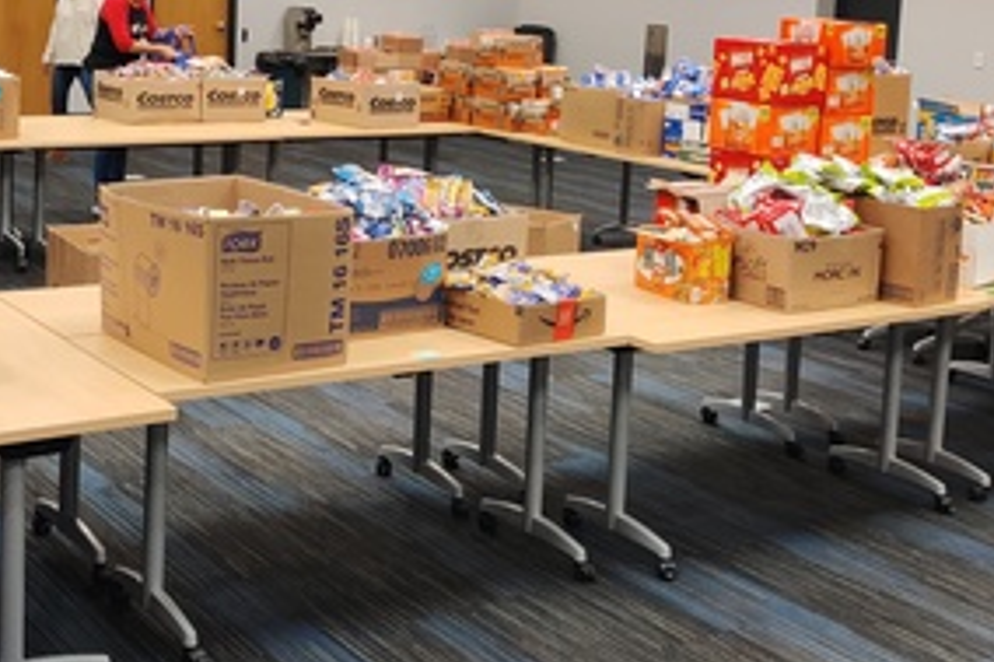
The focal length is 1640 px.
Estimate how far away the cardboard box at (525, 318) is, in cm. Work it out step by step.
Opposite edges: (444, 318), (605, 319)
Physical size ≈ 45.2 cm
Size in pixels = √((605 − 444)² + (319 − 318)²) = 161 px
Distance from the camera = focal length × physical size / size in pixels = 1640 × 45.2 / 161 = 460.4 cm
